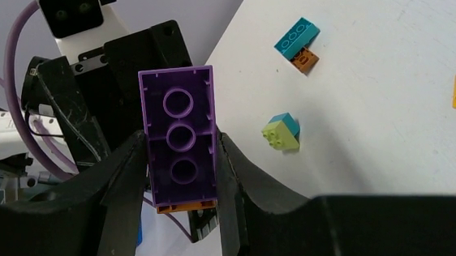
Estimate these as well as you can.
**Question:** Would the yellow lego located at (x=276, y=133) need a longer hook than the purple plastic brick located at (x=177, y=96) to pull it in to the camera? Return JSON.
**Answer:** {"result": "yes"}

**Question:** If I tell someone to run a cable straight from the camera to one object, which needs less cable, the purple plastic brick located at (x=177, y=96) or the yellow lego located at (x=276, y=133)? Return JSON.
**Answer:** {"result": "the purple plastic brick"}

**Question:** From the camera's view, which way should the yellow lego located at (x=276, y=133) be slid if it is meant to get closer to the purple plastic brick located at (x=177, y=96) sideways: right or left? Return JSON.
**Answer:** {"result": "left"}

